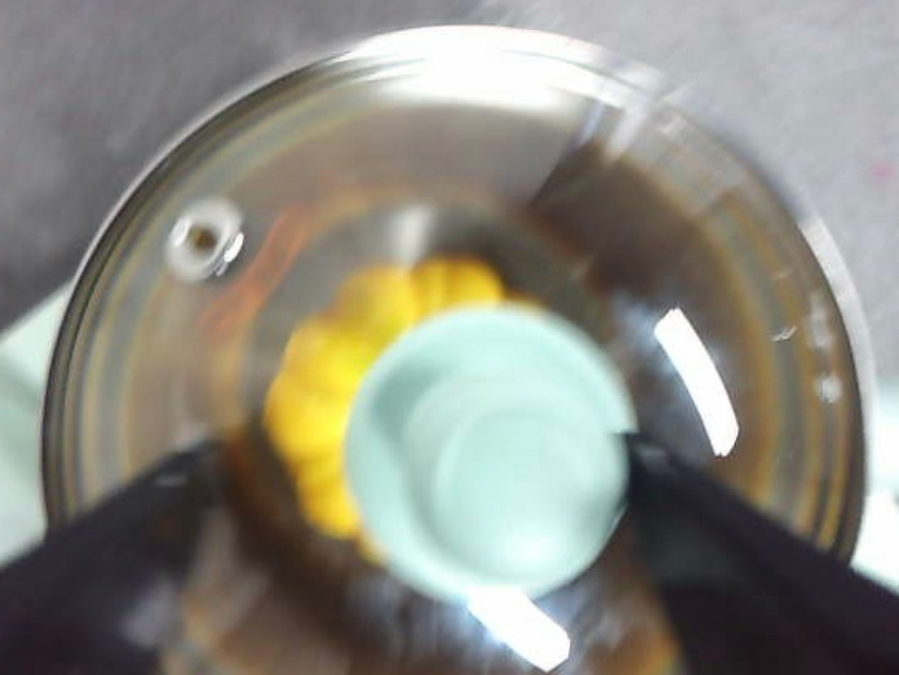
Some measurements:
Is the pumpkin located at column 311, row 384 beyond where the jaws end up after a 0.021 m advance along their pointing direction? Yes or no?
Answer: yes
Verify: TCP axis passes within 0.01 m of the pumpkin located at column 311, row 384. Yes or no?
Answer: no
